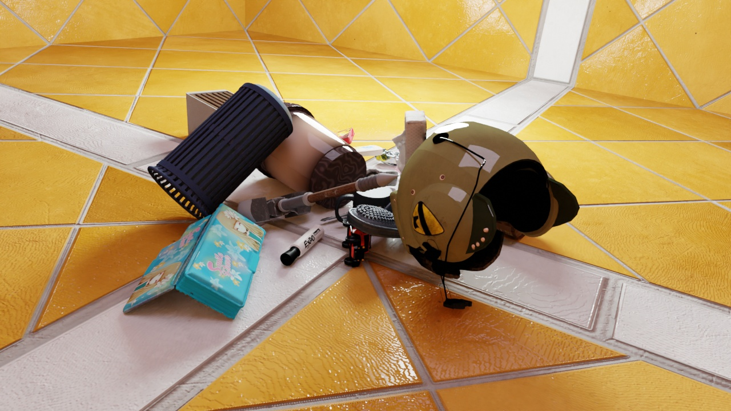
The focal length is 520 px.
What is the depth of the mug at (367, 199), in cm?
98.3
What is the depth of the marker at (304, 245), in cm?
89.2
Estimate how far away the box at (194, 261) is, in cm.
79.3
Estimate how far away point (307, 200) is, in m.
0.847
